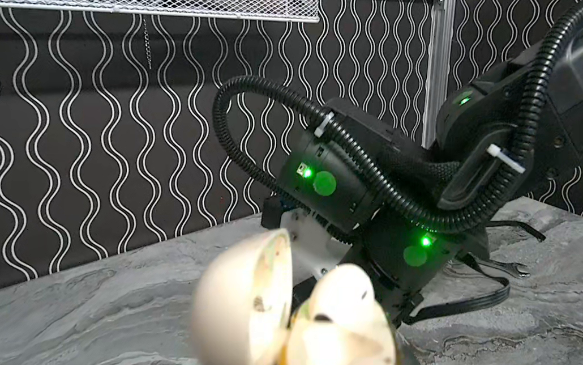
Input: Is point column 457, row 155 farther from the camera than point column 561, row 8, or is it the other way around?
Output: point column 561, row 8
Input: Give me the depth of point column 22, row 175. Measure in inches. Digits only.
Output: 21.4
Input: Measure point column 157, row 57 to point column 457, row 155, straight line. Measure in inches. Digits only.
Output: 19.8
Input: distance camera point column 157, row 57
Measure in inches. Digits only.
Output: 23.2
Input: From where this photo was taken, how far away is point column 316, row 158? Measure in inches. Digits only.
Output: 8.7
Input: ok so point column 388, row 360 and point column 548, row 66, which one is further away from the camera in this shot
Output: point column 548, row 66
